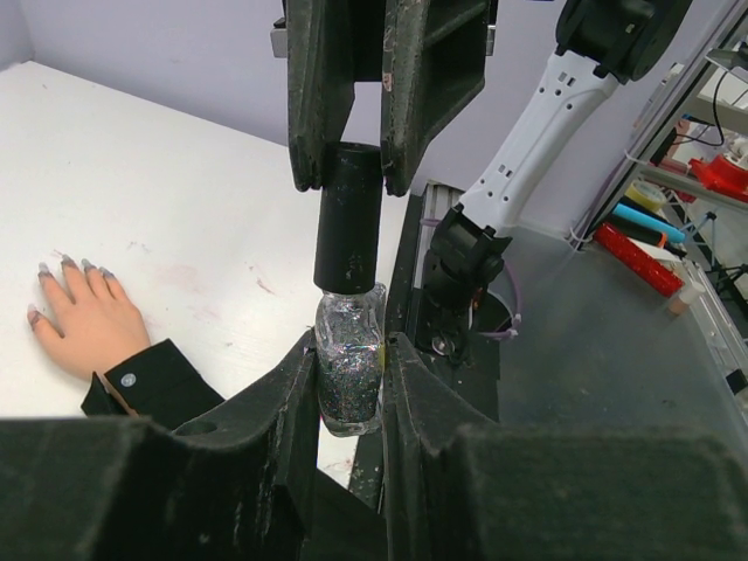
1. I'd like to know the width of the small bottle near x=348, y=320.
1.6cm.
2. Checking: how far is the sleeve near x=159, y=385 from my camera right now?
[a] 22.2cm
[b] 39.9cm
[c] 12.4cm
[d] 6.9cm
[b]
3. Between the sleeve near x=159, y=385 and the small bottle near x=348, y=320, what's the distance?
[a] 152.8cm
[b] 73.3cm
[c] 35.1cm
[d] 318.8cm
[c]
